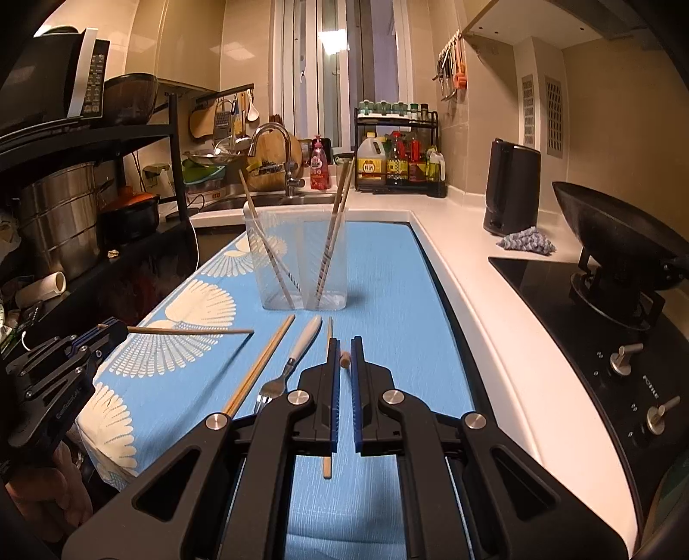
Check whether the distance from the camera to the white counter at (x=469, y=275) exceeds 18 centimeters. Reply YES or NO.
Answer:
YES.
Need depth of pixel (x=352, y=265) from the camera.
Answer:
56.1 centimeters or so.
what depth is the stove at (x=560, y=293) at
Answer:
Roughly 32.4 centimeters.
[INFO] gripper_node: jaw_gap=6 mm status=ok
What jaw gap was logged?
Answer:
6 mm
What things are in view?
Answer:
A clear plastic holder with chopsticks, a fork, loose chopsticks, a blue tablecloth, a wok on a stove, a sink, bottles and two grippers are in view.
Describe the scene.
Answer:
This is a kitchen with a blue, shell-patterned cloth spread over a surface in the middle. A clear holder with chopsticks stands on it, with a fork and more chopsticks lying nearby. A stove with a wok is on the right, shelves with pots are on the left, and a sink sits below a window at the back.
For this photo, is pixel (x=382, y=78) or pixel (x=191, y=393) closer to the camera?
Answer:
Pixel (x=191, y=393) is nearer.
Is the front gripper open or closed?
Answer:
The front gripper is nearly closed, with just a narrow gap between its jaws.
